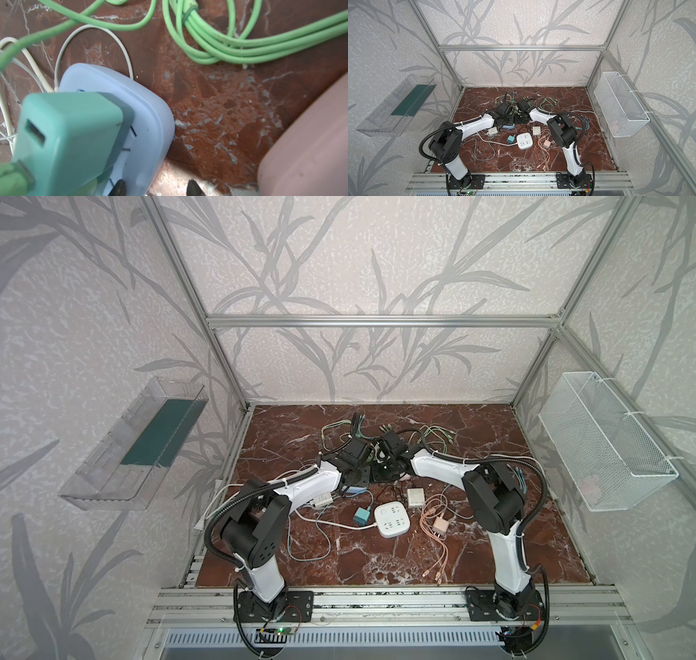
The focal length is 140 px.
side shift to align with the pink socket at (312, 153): 6.3 cm to the right
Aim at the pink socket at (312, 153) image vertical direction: up
